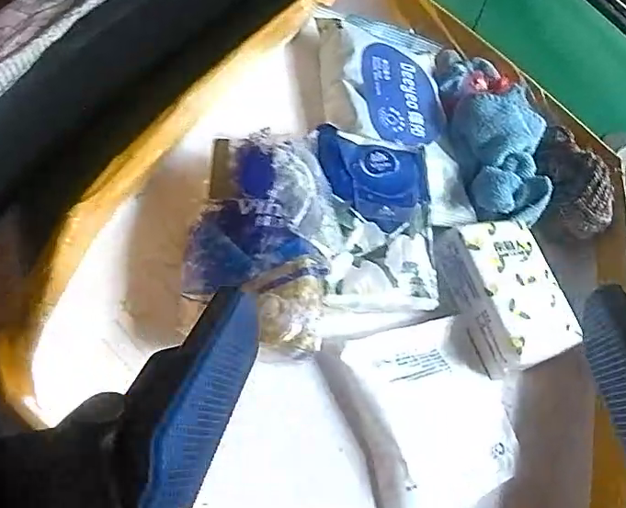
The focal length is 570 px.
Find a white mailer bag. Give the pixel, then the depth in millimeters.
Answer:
(430, 416), 215 millimeters

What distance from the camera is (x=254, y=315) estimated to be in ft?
0.394

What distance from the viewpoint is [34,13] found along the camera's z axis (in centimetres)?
22.0

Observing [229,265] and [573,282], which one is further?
[573,282]

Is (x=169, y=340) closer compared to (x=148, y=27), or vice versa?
(x=169, y=340)

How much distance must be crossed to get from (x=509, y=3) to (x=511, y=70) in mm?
225

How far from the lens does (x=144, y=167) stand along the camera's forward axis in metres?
0.196

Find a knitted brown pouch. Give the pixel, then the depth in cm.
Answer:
(577, 182), 29.4 cm

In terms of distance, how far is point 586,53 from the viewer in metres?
0.542

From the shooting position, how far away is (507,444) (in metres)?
0.231

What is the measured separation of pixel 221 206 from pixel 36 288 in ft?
0.252

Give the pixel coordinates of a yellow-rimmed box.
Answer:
(619,471)

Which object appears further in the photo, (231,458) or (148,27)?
(148,27)

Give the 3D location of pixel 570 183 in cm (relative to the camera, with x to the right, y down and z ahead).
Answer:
(14.5, -3.7, 29.7)

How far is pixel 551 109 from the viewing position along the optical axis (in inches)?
13.54

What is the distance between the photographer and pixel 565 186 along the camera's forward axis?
11.74 inches

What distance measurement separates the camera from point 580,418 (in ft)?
0.856

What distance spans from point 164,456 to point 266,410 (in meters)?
0.121

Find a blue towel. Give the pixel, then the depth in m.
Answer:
(499,145), 0.282 m

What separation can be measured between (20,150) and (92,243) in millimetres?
47

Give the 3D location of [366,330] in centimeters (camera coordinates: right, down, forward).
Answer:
(2.1, 3.1, 23.1)
